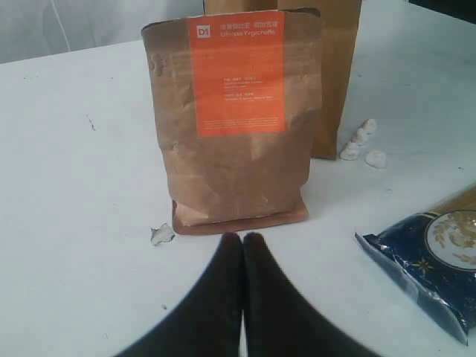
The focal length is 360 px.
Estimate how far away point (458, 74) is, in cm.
58.4
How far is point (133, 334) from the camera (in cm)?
25.5
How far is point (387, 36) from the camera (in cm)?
71.7
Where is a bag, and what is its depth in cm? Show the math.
Position in the image: (235, 78)
Endpoints: (157, 130), (318, 111)
Span in the image = sqrt((318 - 157)^2 + (130 - 111)^2) = 162 px
Physical span: about 12.3 cm
Depth = focal length * physical span / span in the image = 360 * 12.3 / 162 = 27.3 cm
